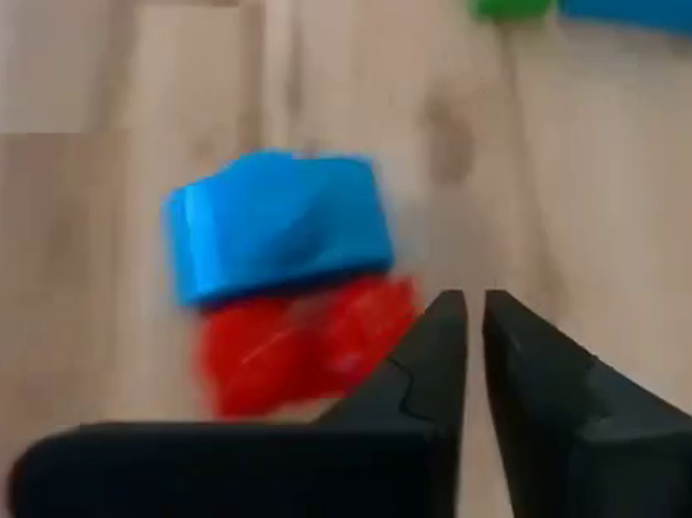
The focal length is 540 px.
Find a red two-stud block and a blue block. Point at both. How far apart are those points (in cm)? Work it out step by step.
Red two-stud block: pixel (294, 349), depth ≈ 14.3 cm
Blue block: pixel (276, 224), depth ≈ 14.0 cm
Gap across the image ≈ 3.3 cm
Depth gap = 14.3 - 14.0 = 0.3 cm
Distance = sqrt(gap across the image^2 + depth gap^2) = sqrt(3.3^2 + 0.3^2) = 3.3 cm
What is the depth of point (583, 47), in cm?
21.8
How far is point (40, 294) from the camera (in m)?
0.163
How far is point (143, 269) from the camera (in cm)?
17.0
